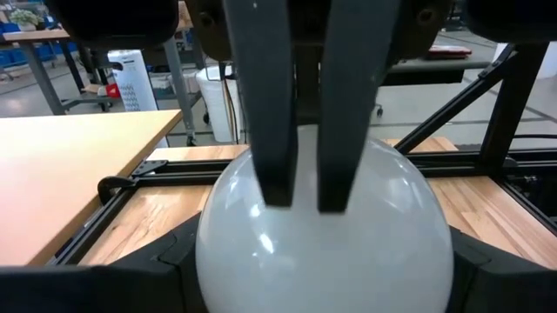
Q: Please find the distance between the lightbulb at (x=322, y=235) and the gripper's fingertips. (Unit: inches) Leave out the unit.
A: 1.9
